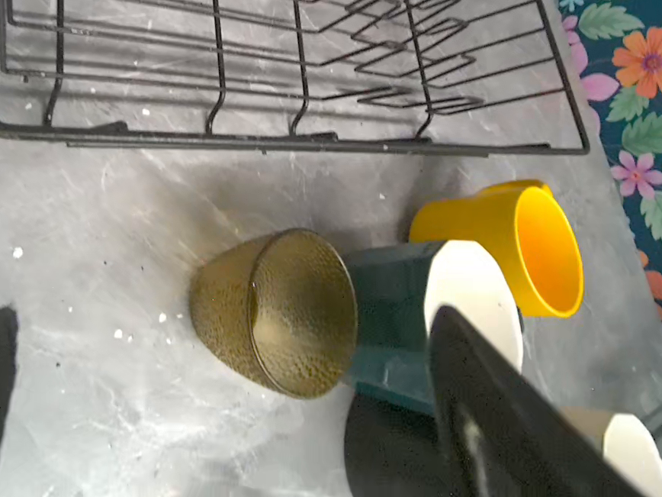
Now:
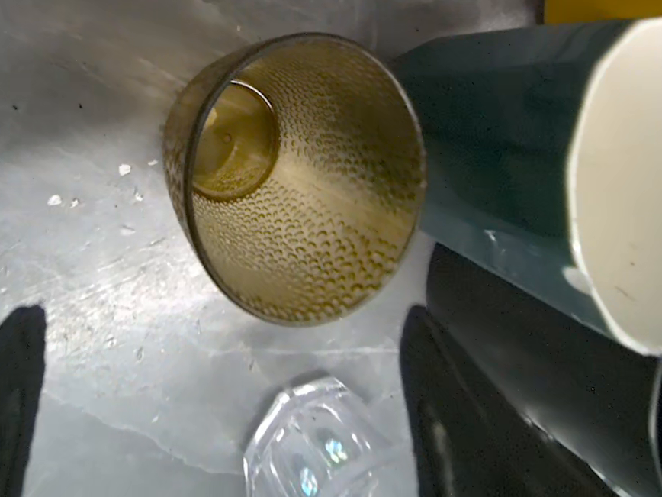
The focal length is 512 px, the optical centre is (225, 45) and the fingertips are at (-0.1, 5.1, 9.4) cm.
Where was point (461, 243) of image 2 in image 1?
[369, 374]
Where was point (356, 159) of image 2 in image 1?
[314, 316]
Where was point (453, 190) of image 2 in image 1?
[368, 336]
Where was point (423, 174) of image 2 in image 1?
[355, 318]
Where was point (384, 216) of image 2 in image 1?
[335, 347]
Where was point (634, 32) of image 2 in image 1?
[447, 244]
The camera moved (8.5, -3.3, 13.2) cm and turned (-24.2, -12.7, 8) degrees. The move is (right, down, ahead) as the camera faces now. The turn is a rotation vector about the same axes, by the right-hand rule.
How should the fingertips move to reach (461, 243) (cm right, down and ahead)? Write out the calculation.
In image 1: (369, 374)
Lens distortion: small, but non-square pixels can throw off triangulation
Depth by eye ~ 16.6 cm
Right of the camera ~ 7.7 cm
Down from the camera ~ 6.0 cm
From the fingertips = (right, down, depth) - fingertips = (7.7, 6.0, 16.6) - (-0.1, 5.1, 9.4) = (7.8, 0.9, 7.2) cm
Is that point where the fingertips would close? no
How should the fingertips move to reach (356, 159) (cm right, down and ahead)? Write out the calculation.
In image 1: (314, 316)
Lens distortion: small, but non-square pixels can throw off triangulation
Depth by eye ~ 17.5 cm
Right of the camera ~ 4.5 cm
Down from the camera ~ 3.6 cm
From the fingertips = (right, down, depth) - fingertips = (4.5, 3.6, 17.5) - (-0.1, 5.1, 9.4) = (4.6, -1.5, 8.1) cm
Is that point where the fingertips would close? no
